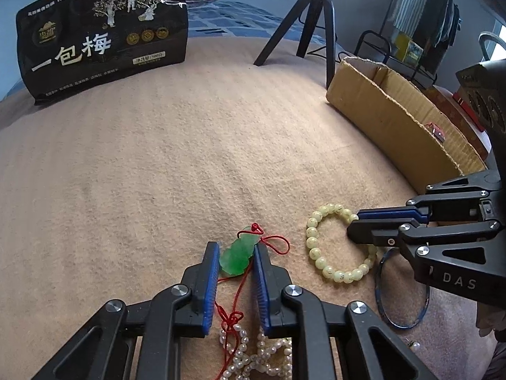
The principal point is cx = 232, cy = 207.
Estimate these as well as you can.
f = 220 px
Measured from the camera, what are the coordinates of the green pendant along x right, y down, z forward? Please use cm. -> 0.3, 3.5, 12.3
